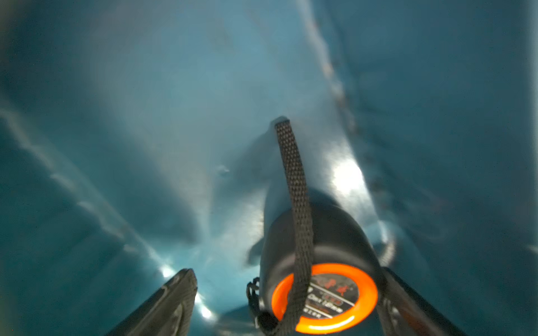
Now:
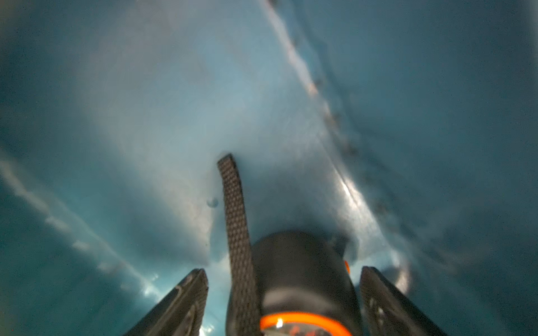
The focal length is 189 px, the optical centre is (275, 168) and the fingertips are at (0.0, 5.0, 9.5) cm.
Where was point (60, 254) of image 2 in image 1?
[66, 210]
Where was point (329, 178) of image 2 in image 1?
[332, 154]
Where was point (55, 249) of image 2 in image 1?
[62, 205]
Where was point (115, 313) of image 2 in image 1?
[121, 270]
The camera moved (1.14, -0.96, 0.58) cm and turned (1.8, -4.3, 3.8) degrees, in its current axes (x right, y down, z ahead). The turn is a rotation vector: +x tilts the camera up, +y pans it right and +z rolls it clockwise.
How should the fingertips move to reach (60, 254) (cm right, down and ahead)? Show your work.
Match in image 1: (66, 210)
Lens distortion: small
Corrected for the turn = (66, 210) rotated by (-1.8, 4.3, -3.8) degrees = (97, 225)
Disparity in x = 97 - 60 = 37 px
Pixels from centre = 97 - 275 = -178 px
Depth = (focal length * move right - pixels from centre * move ahead) / disparity = (189 * 1.14 - (-178) * 0.58) / 37 = (215.46 - (-103.24)) / 37 = 318.7 / 37 = 8.6 cm
Right of the camera: about -9.8 cm
Down from the camera: about 3.7 cm
Offset = (right, down, depth) - fingertips = (-9.8, 3.7, 8.6) - (0.0, 5.0, 9.5) = (-9.8, -1.3, -0.9) cm
Would closing now pinch that exact spot? no
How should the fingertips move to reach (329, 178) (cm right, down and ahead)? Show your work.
Match in image 1: (332, 154)
Lens distortion: small, but non-square pixels can throw off triangulation
Depth by eye: about 8.7 cm
Right of the camera = (x - centre x) * depth / focal length = (329 - 275) * 8.7 / 189 = 2.5 cm
Down from the camera = (y - centre y) * depth / focal length = (178 - 168) * 8.7 / 189 = 0.5 cm
Offset = (right, down, depth) - fingertips = (2.5, 0.5, 8.7) - (0.0, 5.0, 9.5) = (2.5, -4.5, -0.8) cm
Would closing now pinch that exact spot? no
